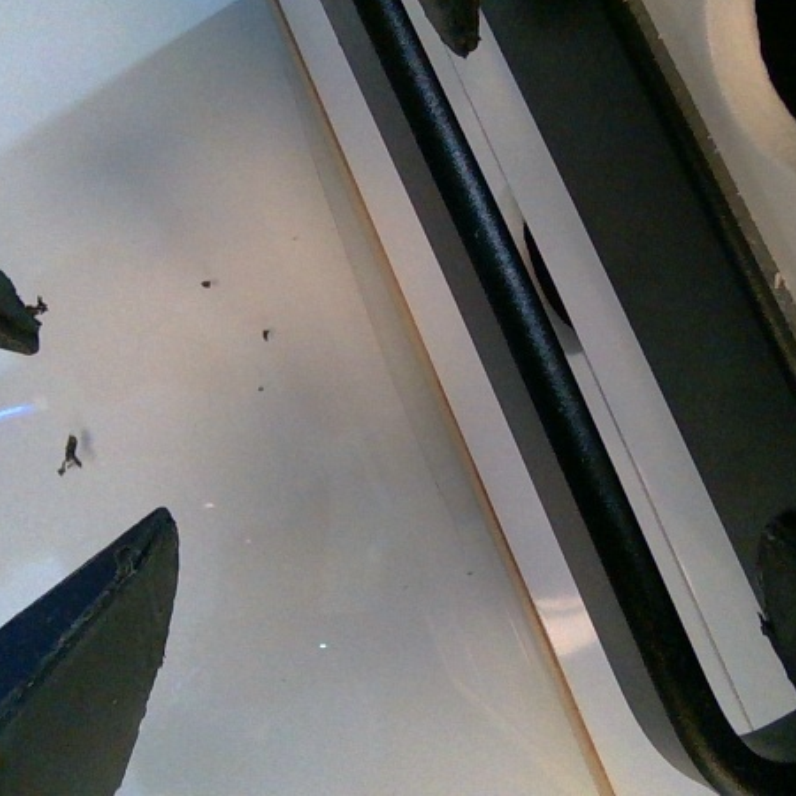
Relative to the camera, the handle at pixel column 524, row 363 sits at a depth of 3.6 in.
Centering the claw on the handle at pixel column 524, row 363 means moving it 0.3 in to the right and 1.0 in up.
